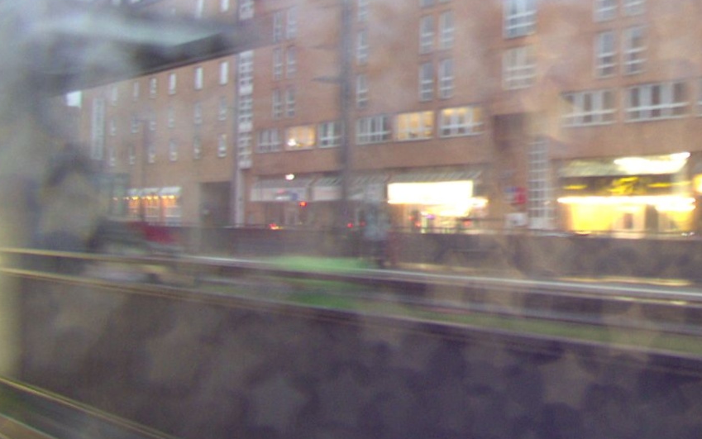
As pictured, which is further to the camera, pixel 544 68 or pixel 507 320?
pixel 544 68

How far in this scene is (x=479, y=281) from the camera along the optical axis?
17.2 metres

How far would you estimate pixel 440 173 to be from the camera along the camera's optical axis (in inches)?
1929

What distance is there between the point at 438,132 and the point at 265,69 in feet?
145

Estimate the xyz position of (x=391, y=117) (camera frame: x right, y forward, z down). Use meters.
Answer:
(2.57, 50.91, -6.09)

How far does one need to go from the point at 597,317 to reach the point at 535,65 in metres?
31.5

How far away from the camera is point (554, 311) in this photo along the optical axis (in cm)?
1310

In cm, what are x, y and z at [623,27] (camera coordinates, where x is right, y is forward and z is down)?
(1297, 3772, -891)

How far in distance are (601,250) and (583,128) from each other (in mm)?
25363

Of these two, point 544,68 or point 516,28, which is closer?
point 544,68

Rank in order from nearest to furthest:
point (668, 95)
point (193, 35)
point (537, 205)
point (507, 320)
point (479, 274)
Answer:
point (193, 35) → point (507, 320) → point (479, 274) → point (668, 95) → point (537, 205)

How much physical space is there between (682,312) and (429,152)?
122ft

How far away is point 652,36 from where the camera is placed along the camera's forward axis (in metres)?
36.4

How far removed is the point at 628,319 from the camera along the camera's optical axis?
1178 centimetres

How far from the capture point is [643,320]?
11646mm

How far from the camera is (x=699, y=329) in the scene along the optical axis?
35.5 ft

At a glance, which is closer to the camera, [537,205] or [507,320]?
[507,320]

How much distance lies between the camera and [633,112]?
123 ft

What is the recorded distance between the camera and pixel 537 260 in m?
16.9

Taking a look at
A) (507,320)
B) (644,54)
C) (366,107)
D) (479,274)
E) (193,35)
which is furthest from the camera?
(366,107)

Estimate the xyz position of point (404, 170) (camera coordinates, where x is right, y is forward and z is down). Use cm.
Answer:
(334, 4977, -285)

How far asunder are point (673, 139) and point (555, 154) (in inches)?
268

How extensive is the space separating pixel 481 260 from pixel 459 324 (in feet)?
19.7
